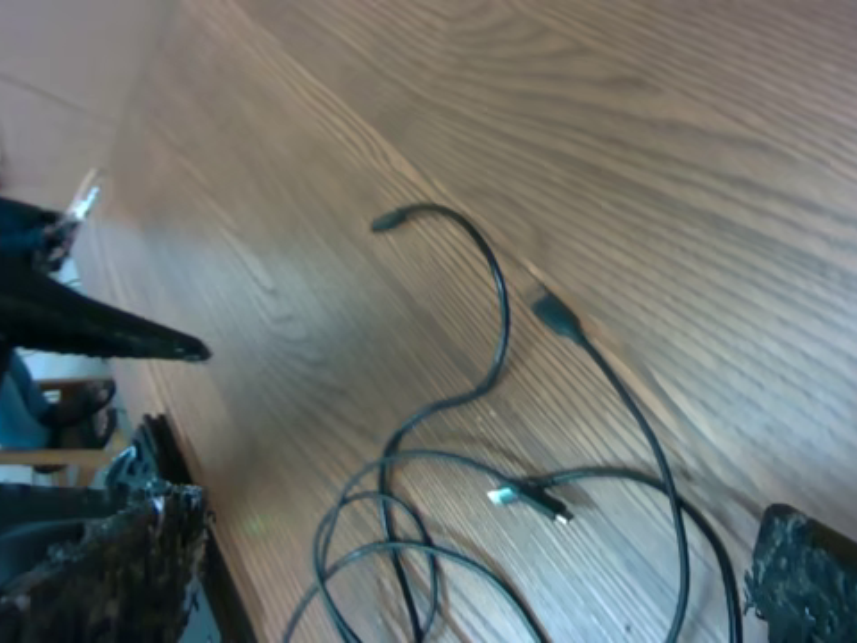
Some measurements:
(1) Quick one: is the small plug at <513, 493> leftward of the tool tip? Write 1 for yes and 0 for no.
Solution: 0
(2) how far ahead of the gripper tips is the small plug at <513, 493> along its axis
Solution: around 7.3 in
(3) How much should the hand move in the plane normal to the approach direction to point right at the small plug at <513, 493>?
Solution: right 0.6 in and down 6.1 in
